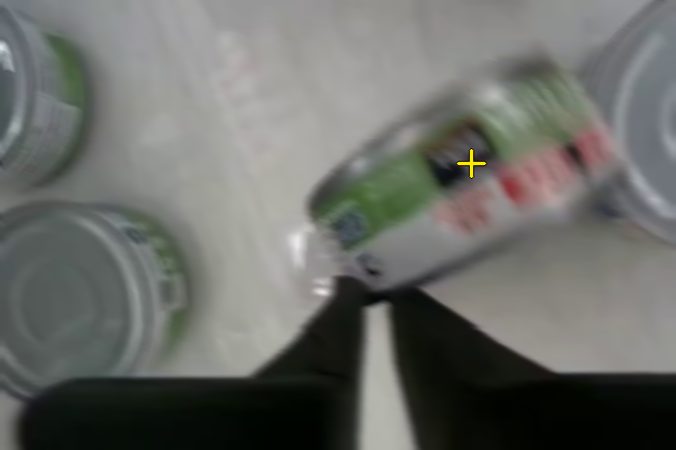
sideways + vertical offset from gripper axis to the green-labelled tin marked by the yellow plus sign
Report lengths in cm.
right 1.5, up 4.1

